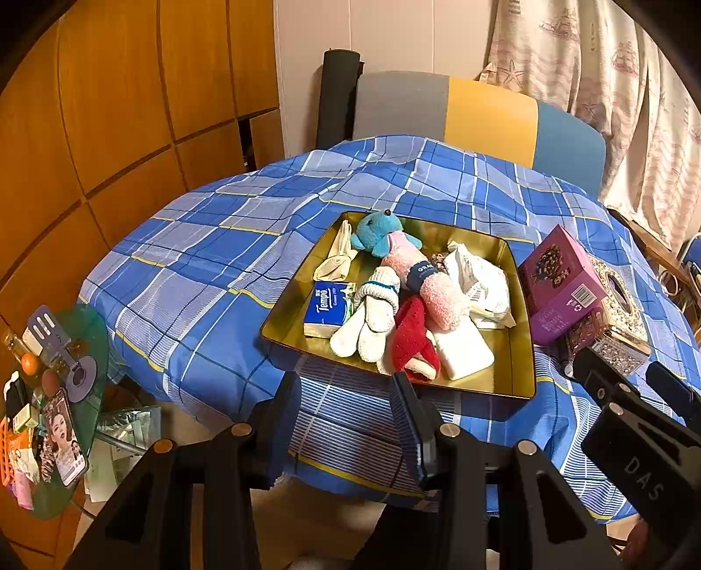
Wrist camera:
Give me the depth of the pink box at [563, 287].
It's about 0.223 m away.
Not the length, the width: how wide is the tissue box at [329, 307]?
Something like 0.050 m.
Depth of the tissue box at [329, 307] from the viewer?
That's 0.312 m.
